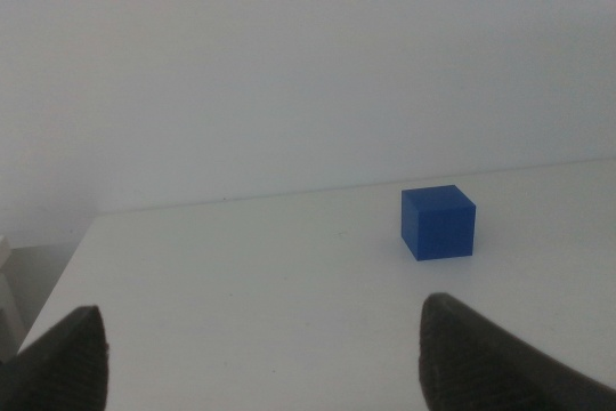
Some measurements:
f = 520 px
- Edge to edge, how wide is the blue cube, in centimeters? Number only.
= 6.7
